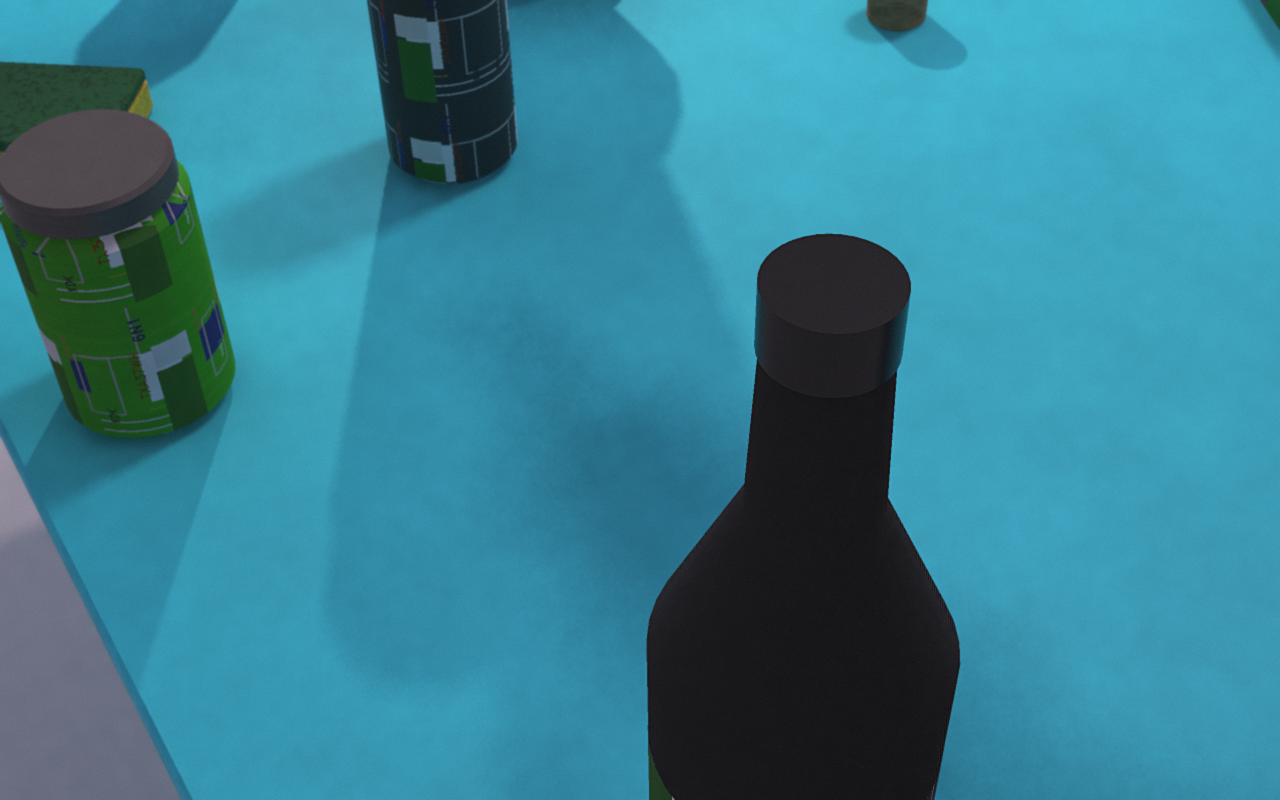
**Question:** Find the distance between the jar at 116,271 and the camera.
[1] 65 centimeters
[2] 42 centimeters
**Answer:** 1

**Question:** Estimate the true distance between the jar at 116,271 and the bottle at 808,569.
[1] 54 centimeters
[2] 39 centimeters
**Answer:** 2

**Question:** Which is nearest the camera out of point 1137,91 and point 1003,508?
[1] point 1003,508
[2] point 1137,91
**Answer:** 1

